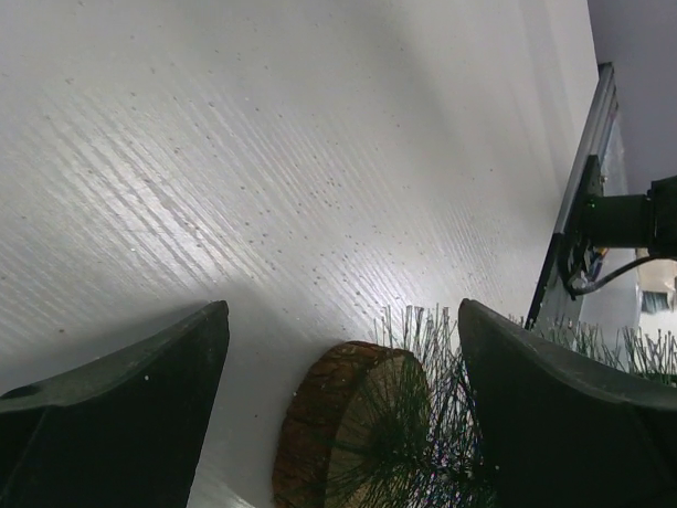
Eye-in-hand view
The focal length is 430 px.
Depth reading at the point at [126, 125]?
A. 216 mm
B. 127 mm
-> B
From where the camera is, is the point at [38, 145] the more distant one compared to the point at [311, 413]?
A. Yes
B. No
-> B
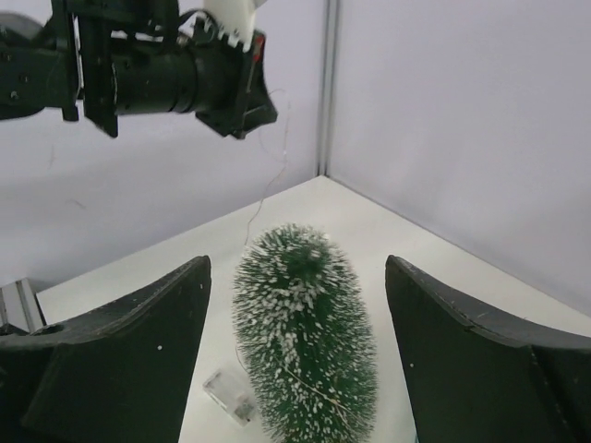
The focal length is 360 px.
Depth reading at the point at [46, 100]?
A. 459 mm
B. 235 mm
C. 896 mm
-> B
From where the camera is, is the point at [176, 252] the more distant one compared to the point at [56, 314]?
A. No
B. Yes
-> B
